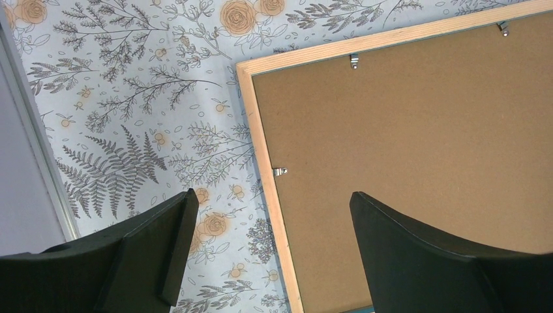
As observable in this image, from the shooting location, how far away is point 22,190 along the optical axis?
32.6 cm

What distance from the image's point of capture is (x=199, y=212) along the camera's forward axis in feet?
1.105

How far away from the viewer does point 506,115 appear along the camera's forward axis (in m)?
0.327

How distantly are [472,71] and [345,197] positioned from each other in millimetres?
205

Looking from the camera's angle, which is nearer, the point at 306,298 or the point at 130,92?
the point at 130,92

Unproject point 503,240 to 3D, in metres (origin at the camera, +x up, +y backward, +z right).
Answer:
(-0.101, -0.347, 0.282)

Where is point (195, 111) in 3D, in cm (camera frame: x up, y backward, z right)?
(5.5, -32.2, -9.4)

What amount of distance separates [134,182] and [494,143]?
43.0cm

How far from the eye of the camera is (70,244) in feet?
0.250

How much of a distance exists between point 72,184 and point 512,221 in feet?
1.756

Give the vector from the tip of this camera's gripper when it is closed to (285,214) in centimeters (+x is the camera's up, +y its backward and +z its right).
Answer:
(-4.8, -18.8, 1.2)

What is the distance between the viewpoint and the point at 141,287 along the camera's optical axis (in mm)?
89

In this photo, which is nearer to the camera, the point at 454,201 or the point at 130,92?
the point at 130,92

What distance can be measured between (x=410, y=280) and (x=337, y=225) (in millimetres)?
262

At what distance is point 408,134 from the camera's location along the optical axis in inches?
12.82

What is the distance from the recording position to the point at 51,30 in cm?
30.5

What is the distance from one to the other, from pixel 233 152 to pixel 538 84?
0.365 m

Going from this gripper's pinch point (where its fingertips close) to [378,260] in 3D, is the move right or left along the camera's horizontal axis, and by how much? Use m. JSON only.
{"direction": "right", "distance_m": 0.041}

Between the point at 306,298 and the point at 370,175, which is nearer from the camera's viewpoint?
the point at 370,175

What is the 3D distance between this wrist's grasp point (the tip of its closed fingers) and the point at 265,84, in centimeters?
19.6

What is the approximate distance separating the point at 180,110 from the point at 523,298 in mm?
324

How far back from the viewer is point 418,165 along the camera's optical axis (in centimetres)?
33.1

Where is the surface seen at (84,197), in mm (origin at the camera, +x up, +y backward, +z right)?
(-45, -328, -229)

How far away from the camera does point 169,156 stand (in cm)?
32.7

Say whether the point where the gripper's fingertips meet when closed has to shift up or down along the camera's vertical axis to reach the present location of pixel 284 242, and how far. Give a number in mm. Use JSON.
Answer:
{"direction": "down", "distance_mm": 81}
